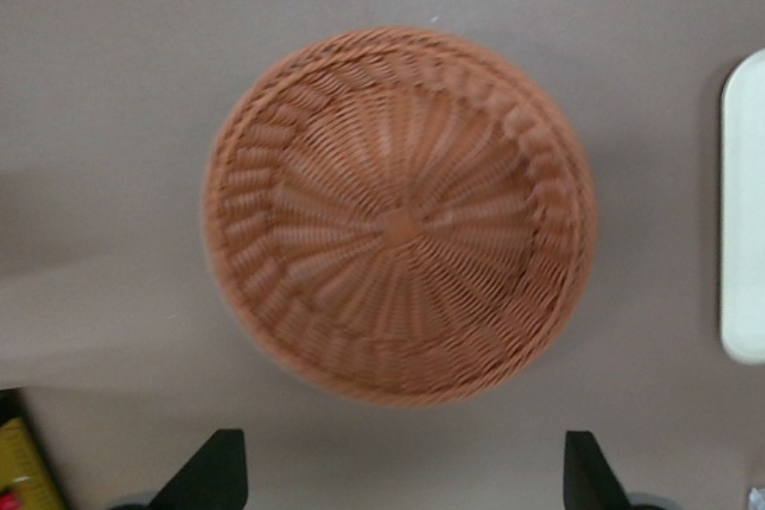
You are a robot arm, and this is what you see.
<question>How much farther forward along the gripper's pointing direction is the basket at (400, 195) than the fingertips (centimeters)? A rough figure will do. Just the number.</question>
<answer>29</answer>
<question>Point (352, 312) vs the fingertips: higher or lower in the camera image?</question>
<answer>higher</answer>
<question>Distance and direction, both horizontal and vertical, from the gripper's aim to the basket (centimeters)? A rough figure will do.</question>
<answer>3 to the left and 6 up</answer>
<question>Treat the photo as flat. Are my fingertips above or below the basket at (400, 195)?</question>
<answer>below</answer>
